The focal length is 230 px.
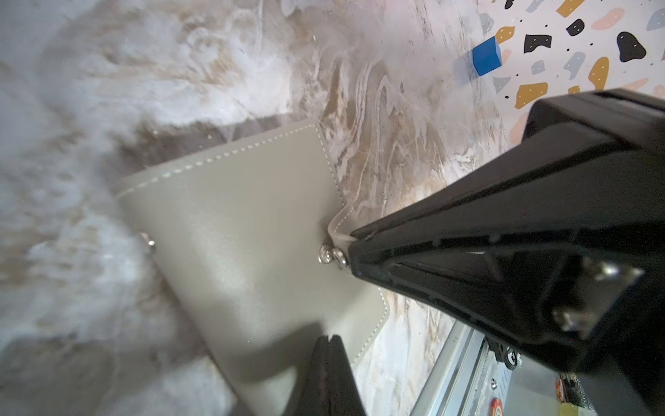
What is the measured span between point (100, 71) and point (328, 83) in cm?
10.2

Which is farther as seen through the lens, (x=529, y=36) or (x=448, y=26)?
(x=529, y=36)

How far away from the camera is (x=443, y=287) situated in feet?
0.291

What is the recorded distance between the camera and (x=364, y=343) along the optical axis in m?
0.113

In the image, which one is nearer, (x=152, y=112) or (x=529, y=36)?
(x=152, y=112)

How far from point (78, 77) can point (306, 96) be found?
0.289 ft

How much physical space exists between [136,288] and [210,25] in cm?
9.9

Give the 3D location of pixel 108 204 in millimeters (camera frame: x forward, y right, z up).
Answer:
(70, -66, 4)

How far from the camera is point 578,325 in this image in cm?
6.8

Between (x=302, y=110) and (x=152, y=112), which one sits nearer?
(x=152, y=112)

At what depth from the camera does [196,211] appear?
6.8 centimetres

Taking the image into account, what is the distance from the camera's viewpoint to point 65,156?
6.5 cm

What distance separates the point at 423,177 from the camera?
20.8 cm

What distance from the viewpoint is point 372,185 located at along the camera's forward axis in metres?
0.157

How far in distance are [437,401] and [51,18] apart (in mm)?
273

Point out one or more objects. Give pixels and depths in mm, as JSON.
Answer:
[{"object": "card holder", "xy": [234, 223], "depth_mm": 75}]

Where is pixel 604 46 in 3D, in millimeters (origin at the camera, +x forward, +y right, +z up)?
(404, 475, 277)

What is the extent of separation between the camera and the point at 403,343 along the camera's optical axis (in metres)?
0.160
